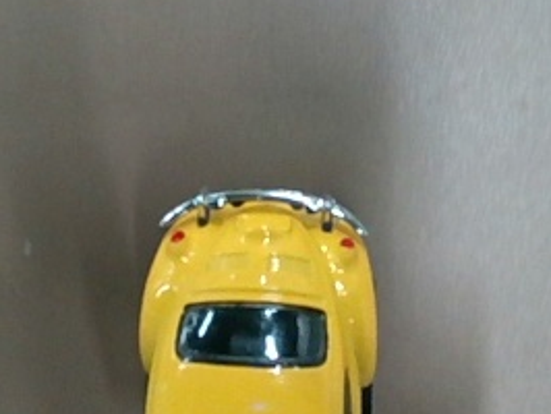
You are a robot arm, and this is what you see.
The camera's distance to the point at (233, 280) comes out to 13.8 cm.
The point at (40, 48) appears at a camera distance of 16.2 cm.
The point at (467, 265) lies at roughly 16.2 cm from the camera.
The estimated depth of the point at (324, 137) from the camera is 16.1 cm.
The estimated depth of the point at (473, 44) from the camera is 15.7 cm.
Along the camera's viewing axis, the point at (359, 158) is 16.1 cm out.
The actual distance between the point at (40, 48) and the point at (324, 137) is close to 6.0 cm.
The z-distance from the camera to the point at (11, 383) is 17.1 cm.
